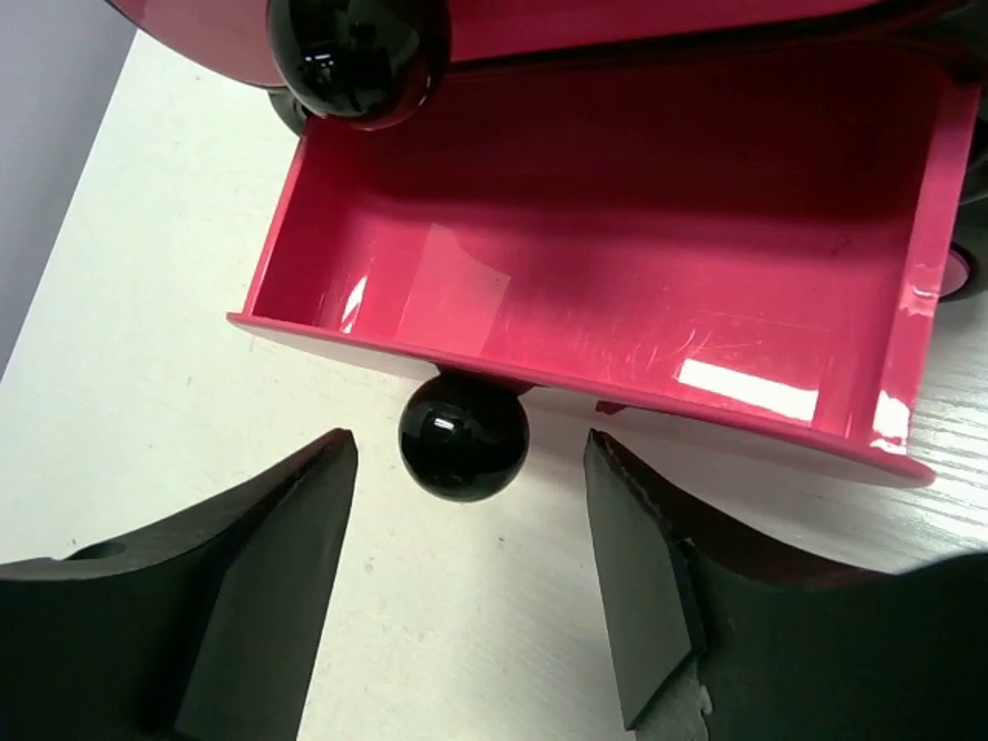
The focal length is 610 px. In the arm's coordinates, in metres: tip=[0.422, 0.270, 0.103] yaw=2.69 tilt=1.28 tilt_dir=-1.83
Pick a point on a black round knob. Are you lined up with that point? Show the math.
Black round knob: at (465, 425)
Going straight down, the gripper lands at: (468, 446)
Gap right in the image: about 0.010 m
Gap up in the image: about 0.000 m
Image right, in the arm's axes = (cos(yaw), sin(yaw)) = (cos(2.69), sin(2.69)) = (-0.900, 0.436)
Image up, in the arm's axes = (-sin(yaw), cos(yaw)) = (-0.436, -0.900)
Move = gap right * image right + gap up * image up = 0.010 * (-0.900, 0.436) + 0.000 * (-0.436, -0.900) = (-0.009, 0.004) m
Target = tip + move = (0.422, 0.270) + (-0.009, 0.004) = (0.413, 0.274) m
Length of the move = sqrt((-0.009)^2 + 0.004^2) = 0.010 m
Lined up (within 0.02 m)? 0.010 < 0.02, so yes
